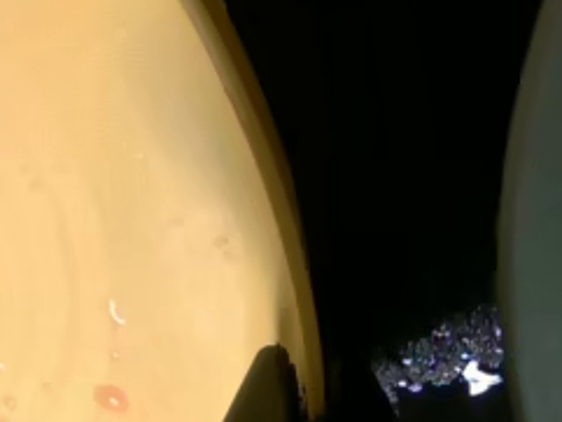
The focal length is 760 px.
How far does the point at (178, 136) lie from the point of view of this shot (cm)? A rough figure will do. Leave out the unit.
9
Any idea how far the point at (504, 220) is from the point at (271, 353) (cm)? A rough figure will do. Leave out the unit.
3
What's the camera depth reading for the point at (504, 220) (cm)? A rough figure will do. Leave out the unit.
9
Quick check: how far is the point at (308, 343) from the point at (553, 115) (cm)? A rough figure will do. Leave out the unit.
4
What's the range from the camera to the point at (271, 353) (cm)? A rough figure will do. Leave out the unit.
9
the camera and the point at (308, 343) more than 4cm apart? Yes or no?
Yes
